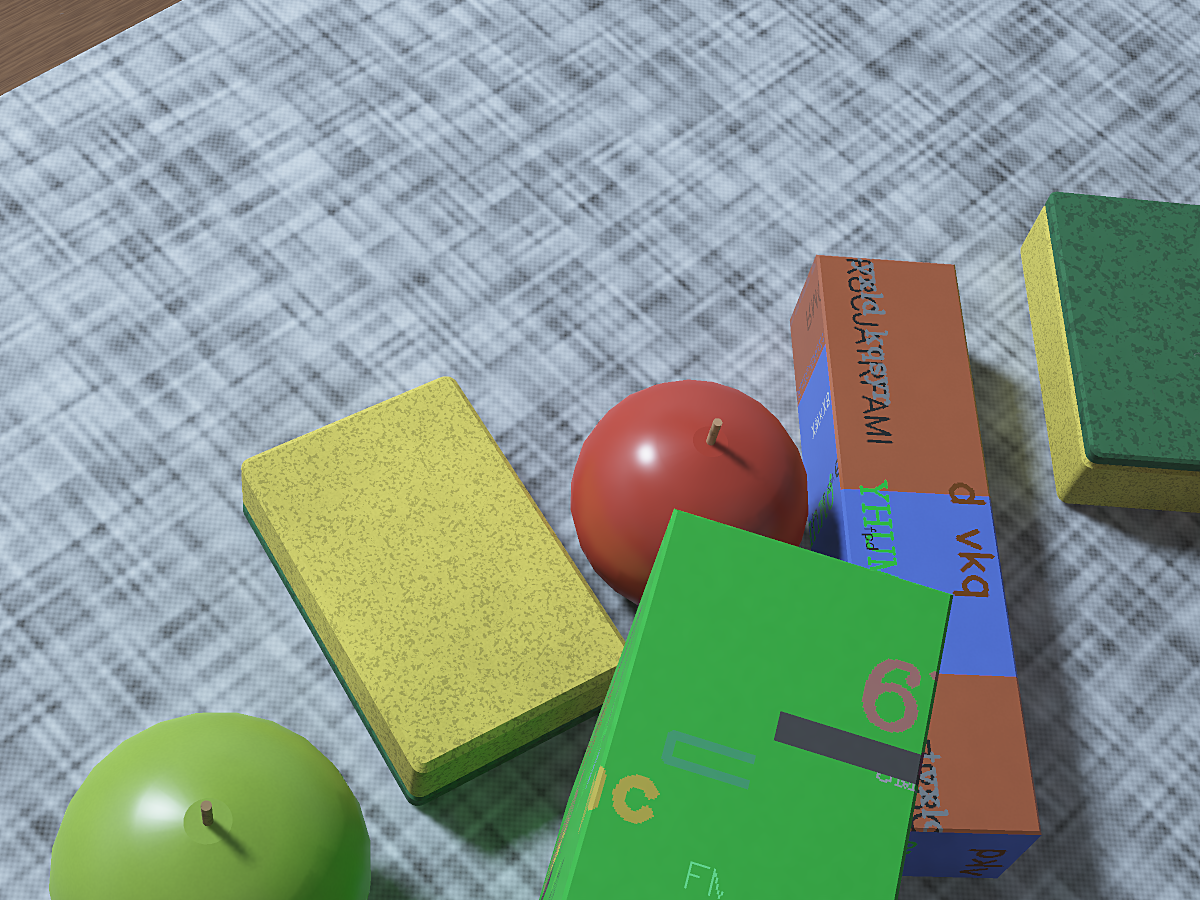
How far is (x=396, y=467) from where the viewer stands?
529 mm

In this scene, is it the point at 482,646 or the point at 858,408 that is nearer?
the point at 482,646

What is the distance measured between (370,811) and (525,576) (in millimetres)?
77

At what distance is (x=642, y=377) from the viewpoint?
1.940ft

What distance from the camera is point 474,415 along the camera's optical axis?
1.778ft

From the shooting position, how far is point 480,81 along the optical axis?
647mm

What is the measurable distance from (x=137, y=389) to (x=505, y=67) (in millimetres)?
183

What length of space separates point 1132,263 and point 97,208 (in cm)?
33.9

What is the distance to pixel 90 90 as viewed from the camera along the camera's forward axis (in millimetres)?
620

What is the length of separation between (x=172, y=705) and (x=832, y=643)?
0.226m

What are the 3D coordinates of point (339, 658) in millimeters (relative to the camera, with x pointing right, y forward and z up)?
(-72, 509, -58)

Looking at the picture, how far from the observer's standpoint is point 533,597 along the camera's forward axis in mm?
513

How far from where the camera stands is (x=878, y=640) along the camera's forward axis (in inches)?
14.24

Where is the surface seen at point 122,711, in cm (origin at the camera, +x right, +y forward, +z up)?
(-13.2, 50.8, -7.3)

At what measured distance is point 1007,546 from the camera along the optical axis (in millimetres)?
578

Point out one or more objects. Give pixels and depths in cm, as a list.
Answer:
- box [919,528]: 53.2 cm

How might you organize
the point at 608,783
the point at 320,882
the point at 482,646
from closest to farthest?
the point at 608,783, the point at 320,882, the point at 482,646

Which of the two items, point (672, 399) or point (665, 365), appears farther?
point (665, 365)
